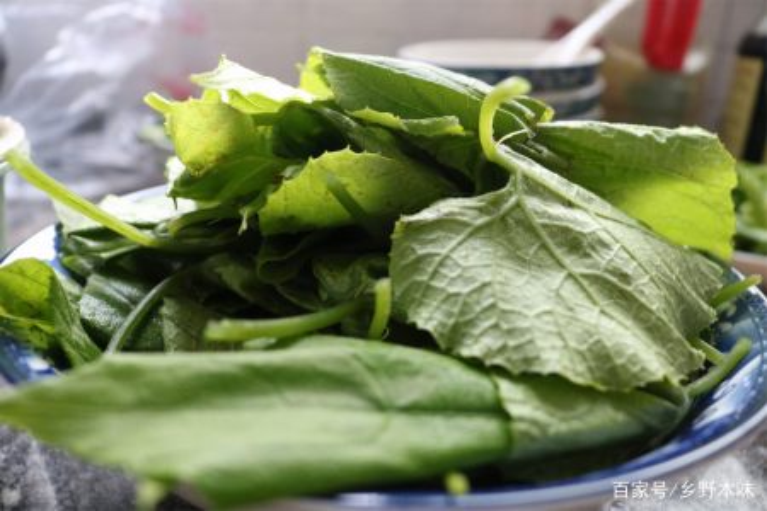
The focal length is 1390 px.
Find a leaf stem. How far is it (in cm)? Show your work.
Location: (99, 213)
Edges: (5, 159), (222, 246)
Apparent size = sqrt((222 - 5)^2 + (246 - 159)^2) = 234 px
Physical size: about 7.4 cm
Depth = focal length * physical size / apparent size = 1390 * 7.4 / 234 = 44.0 cm
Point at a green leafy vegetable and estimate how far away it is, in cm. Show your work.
Location: (551, 281)
Edges: (394, 241), (708, 322)
Apparent size = sqrt((708 - 394)^2 + (322 - 241)^2) = 324 px
Physical size: about 9.9 cm
Depth = focal length * physical size / apparent size = 1390 * 9.9 / 324 = 42.5 cm
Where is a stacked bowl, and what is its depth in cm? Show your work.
Location: (524, 63)
Edges: (401, 48), (602, 91)
Apparent size = sqrt((602 - 401)^2 + (91 - 48)^2) = 206 px
Physical size: about 11.9 cm
Depth = focal length * physical size / apparent size = 1390 * 11.9 / 206 = 80.3 cm
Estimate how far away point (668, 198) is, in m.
0.496
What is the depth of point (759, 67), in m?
0.925
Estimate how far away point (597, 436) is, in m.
0.395
